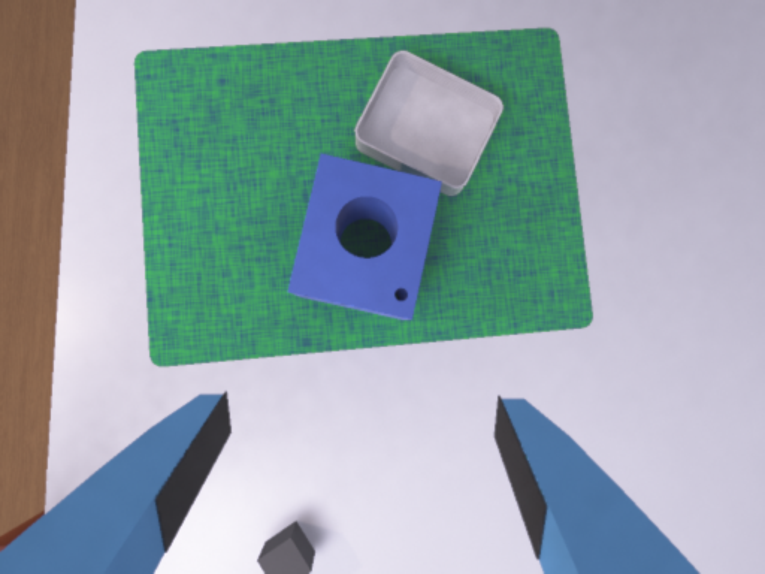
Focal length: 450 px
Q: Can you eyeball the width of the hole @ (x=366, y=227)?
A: 4.4 cm
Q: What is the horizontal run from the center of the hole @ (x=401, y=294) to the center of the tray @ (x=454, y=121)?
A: 15.0 cm
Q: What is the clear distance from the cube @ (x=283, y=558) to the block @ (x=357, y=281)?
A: 17.7 cm
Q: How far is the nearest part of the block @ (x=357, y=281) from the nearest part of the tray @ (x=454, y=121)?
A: 1.6 cm
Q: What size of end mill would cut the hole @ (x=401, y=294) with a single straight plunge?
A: 0.9 cm
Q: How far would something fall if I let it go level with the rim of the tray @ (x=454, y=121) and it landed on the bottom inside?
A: 2.1 cm
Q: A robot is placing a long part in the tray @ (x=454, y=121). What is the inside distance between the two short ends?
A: 9.8 cm
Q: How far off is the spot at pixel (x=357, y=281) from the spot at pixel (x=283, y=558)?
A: 21.4 cm
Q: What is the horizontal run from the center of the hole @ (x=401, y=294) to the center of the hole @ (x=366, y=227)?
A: 5.3 cm
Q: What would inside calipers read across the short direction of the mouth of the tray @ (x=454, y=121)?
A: 8.3 cm
